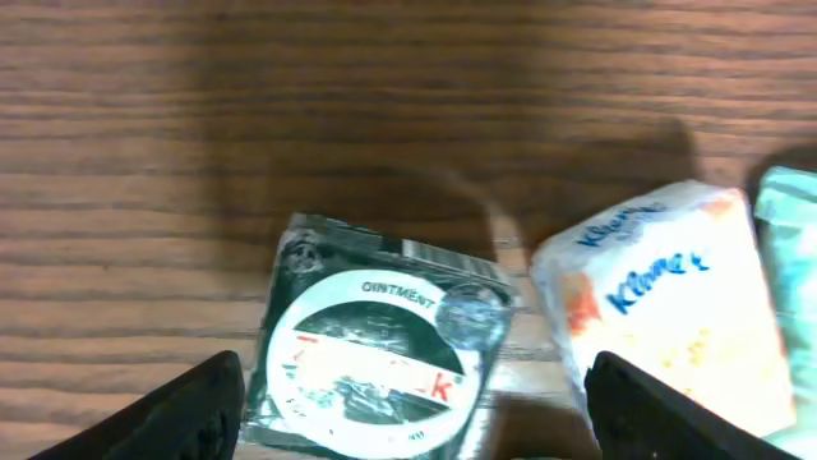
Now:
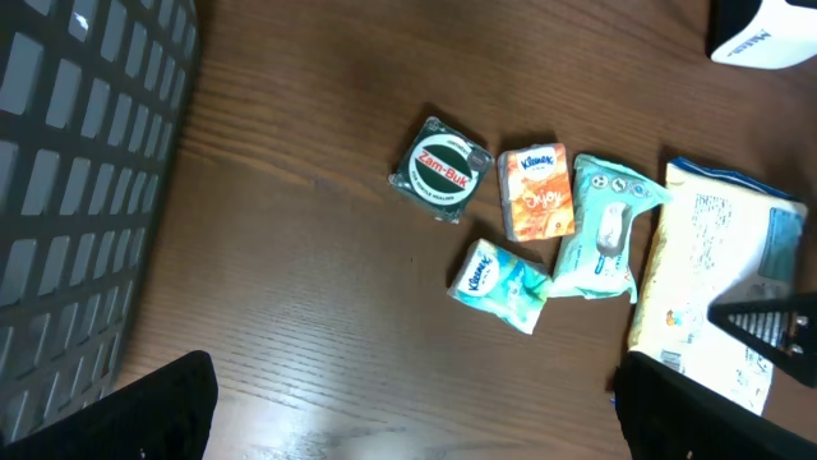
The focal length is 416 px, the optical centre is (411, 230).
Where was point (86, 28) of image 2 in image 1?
out of view
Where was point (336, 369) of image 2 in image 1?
out of view
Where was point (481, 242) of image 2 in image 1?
out of view
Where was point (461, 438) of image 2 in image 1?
out of view
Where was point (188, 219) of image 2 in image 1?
out of view
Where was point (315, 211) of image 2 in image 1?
out of view
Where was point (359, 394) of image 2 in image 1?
out of view
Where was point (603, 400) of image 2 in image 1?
out of view
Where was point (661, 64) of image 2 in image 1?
out of view
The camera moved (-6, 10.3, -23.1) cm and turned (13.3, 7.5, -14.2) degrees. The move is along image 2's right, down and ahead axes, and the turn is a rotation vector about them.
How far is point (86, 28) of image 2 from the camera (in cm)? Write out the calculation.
Match in image 1: out of view, so can't triangulate
Depth by eye ~ 16.7 cm
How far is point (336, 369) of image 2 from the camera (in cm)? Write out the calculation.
Match in image 1: out of view, so can't triangulate
Depth by eye ~ 34.2 cm
